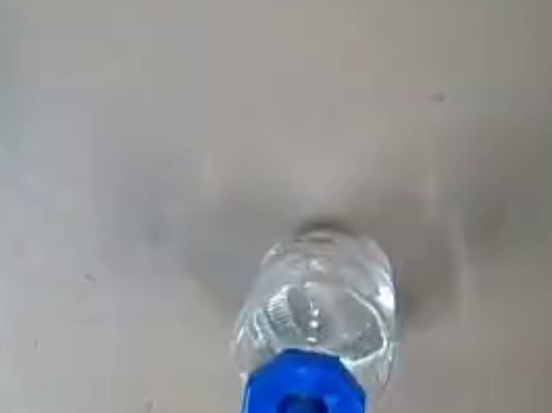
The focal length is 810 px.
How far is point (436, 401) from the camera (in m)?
0.334
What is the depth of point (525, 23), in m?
0.287
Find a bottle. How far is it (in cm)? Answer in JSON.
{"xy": [317, 322], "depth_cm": 25.4}
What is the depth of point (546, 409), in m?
0.330
